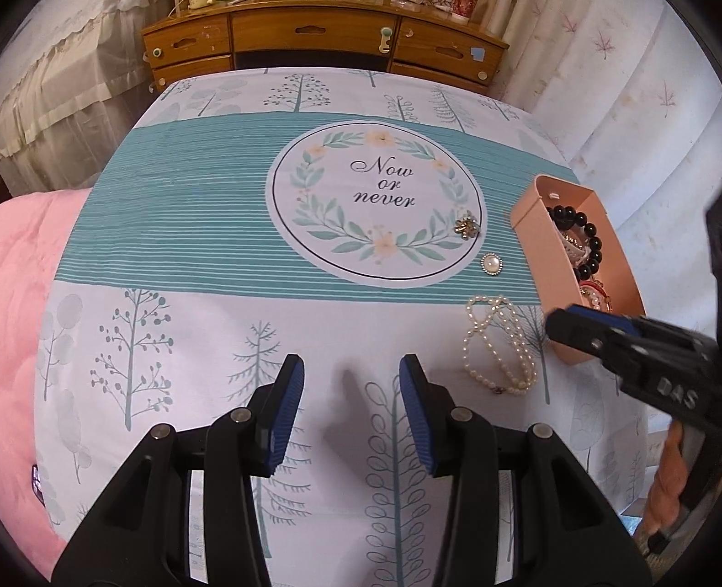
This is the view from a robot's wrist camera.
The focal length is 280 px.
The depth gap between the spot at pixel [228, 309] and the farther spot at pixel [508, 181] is 3.8 in.
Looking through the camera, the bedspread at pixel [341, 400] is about 6.5 in away.
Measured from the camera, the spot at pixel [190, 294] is 6.9 in away.
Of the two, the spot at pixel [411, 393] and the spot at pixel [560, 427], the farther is the spot at pixel [560, 427].
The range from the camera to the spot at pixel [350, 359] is 6.9 in.
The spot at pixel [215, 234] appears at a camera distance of 7.8 in.
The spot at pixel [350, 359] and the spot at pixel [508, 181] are 10.4 in apart.
